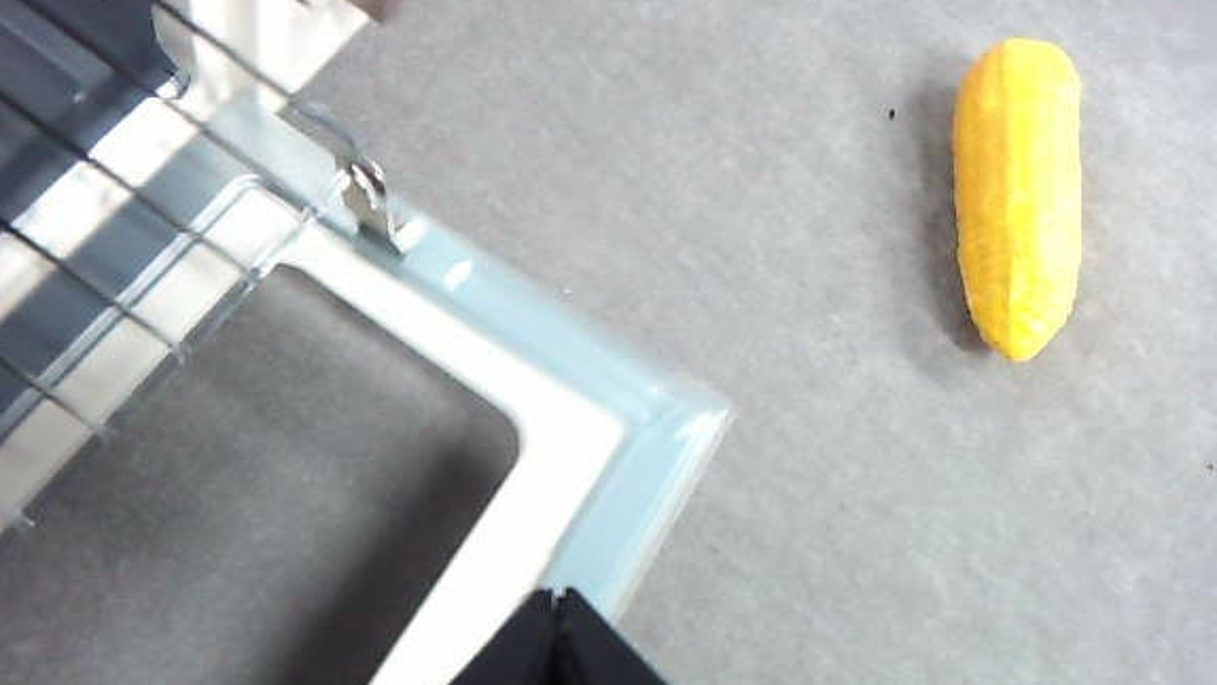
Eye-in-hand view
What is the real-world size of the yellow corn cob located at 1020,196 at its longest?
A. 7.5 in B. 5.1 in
B
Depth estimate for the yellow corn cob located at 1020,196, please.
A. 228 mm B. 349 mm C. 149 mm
B
